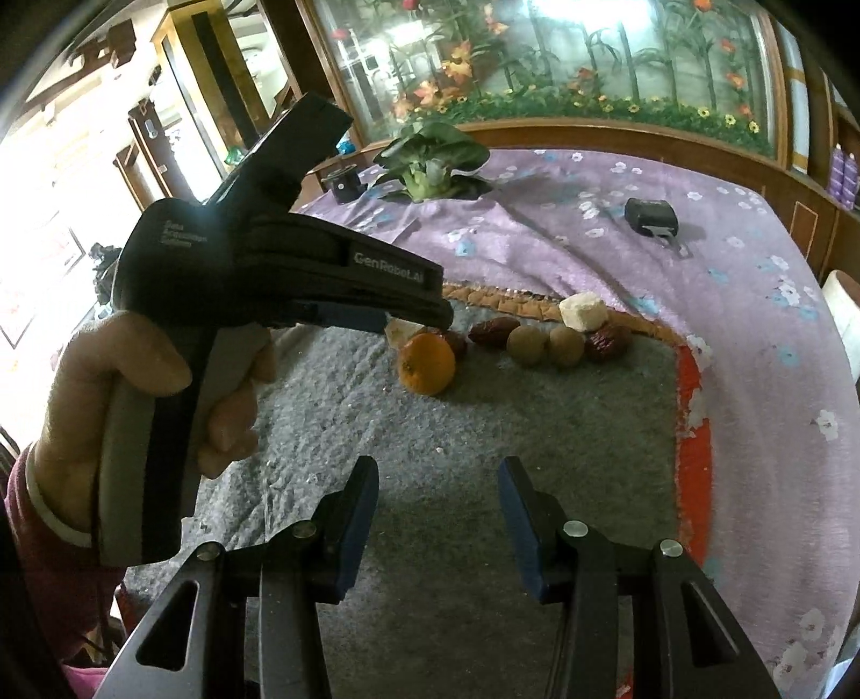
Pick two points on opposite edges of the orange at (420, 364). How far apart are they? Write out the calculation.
Real size: about 3.1 cm
Edge pixels: (398, 364), (454, 364)
Apparent size = 454 - 398 = 56 px
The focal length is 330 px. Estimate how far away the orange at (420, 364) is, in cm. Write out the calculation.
Distance from the camera = focal length * real size / apparent size = 330 * 3.1 / 56 = 18.3 cm
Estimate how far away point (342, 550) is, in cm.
7.2
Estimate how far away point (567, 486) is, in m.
0.137
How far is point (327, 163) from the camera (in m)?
1.312
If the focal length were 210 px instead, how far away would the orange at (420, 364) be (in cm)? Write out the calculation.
Distance from the camera = focal length * real size / apparent size = 210 * 3.1 / 56 = 11.6 cm
